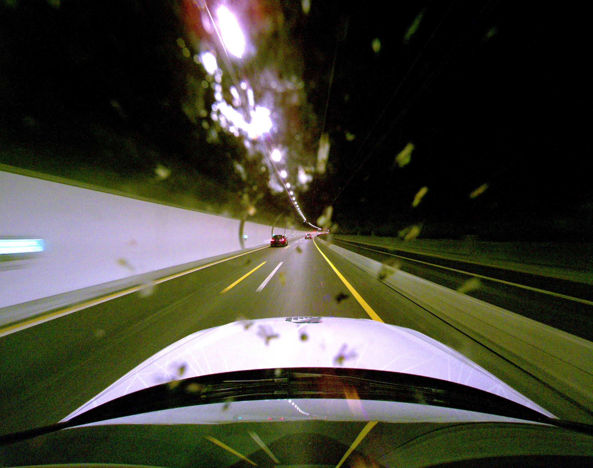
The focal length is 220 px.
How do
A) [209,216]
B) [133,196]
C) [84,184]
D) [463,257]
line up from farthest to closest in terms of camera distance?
1. [209,216]
2. [463,257]
3. [133,196]
4. [84,184]

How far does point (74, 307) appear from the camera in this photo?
487 cm

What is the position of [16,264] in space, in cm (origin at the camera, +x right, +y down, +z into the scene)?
(-674, 75, 526)

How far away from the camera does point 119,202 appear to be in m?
8.13

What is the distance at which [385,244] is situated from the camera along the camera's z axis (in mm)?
25718

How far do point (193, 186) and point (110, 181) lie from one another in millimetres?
4734

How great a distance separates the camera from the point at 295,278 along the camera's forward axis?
7.56 metres

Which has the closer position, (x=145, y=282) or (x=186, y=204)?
(x=145, y=282)

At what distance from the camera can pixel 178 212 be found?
11909mm

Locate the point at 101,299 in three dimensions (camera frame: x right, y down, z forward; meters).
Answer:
(-4.90, 1.63, 5.46)

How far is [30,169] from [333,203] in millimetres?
40887

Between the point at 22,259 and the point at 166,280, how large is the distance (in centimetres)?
332

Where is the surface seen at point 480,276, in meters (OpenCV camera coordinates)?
(5.93, 1.44, 7.31)

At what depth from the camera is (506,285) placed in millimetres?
6012

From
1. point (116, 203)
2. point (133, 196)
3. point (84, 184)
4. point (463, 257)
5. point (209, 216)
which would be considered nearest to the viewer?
point (84, 184)

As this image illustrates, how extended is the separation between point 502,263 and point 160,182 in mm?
15238

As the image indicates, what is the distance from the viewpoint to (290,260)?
42.1 feet

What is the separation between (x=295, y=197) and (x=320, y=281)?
102 ft

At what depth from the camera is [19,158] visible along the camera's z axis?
5.09 meters

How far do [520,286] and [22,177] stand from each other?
12729 mm

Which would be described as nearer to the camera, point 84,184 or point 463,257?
point 84,184

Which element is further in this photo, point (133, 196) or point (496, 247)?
point (496, 247)

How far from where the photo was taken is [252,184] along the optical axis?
1920cm
